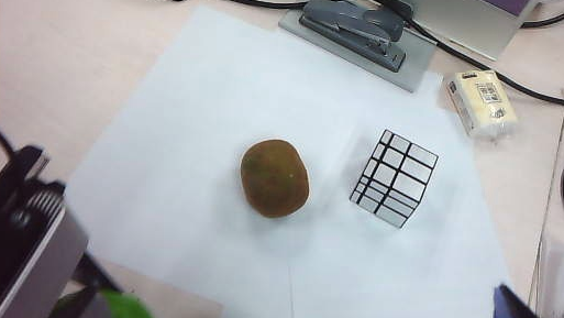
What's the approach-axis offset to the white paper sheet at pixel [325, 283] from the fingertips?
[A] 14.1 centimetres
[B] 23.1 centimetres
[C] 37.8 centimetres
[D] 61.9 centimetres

B

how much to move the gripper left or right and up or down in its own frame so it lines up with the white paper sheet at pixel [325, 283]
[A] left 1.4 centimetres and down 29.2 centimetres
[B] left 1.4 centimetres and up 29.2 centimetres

A

